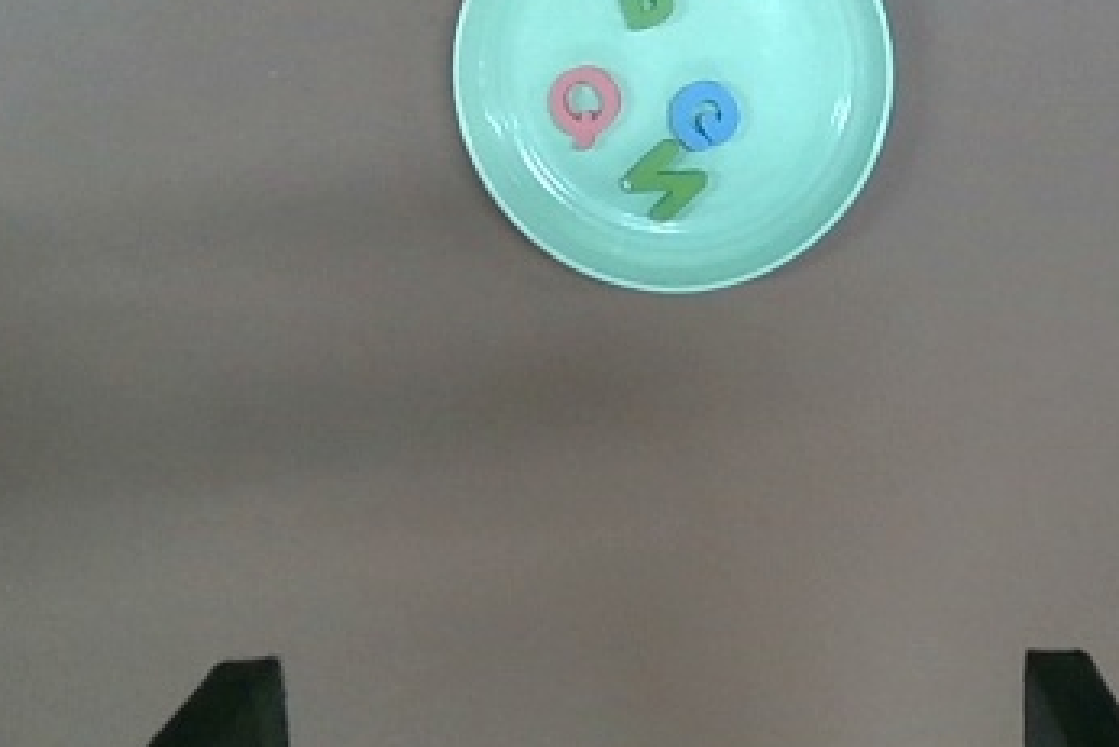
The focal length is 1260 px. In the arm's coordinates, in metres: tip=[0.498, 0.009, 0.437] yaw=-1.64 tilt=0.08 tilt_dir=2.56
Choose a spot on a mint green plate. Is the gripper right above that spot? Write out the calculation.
Mint green plate: at (671, 63)
Where the gripper would land: (742, 175)
Error right in the image ≈ -0.033 m
Error up in the image ≈ 0.054 m
Image right, in the arm's axes = (cos(yaw), sin(yaw)) = (cos(-1.64), sin(-1.64)) = (-0.069, -0.998)
Image up, in the arm's axes = (-sin(yaw), cos(yaw)) = (0.998, -0.069)
Move = error right × image right + error up × image up = -0.033 × (-0.069, -0.998) + 0.054 × (0.998, -0.069) = (0.056, 0.029) m
Target = tip + move = (0.498, 0.009) + (0.056, 0.029) = (0.554, 0.038) m
Length of the move = √(0.056² + 0.029²) = 0.063 m
Lined up (within 0.02 m)? 0.063 ≥ 0.02, so no
